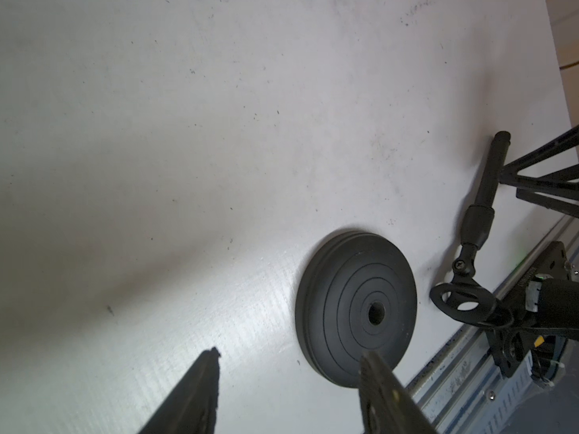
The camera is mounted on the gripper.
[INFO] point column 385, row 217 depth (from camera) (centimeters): 23.8
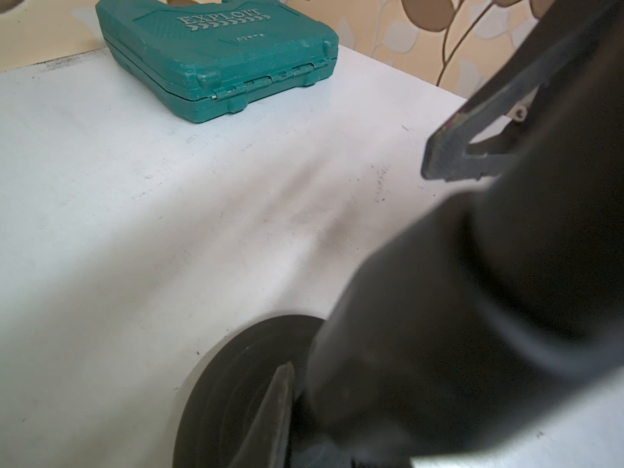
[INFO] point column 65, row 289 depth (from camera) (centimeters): 17.1
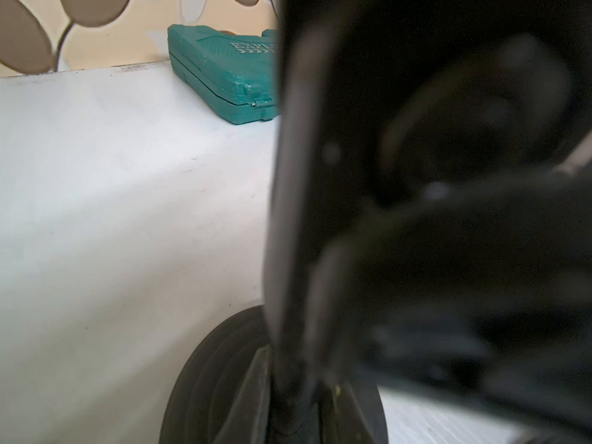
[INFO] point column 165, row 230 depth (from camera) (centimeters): 19.3
